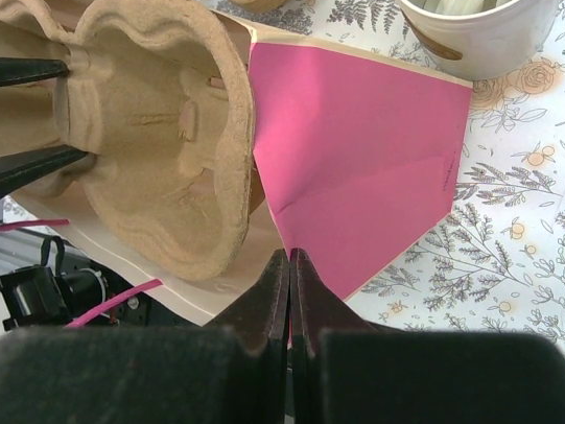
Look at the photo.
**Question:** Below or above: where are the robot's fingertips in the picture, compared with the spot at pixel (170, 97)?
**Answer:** The robot's fingertips appear below the spot at pixel (170, 97) in the picture.

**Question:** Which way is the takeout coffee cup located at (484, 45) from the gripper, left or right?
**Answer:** The answer is right.

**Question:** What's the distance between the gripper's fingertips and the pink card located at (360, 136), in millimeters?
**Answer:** 57 millimeters away.

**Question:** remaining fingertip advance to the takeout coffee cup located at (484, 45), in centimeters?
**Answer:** 16.5 centimeters more.

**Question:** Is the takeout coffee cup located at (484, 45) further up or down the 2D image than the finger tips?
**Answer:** In the 2D image, the takeout coffee cup located at (484, 45) appears further up.

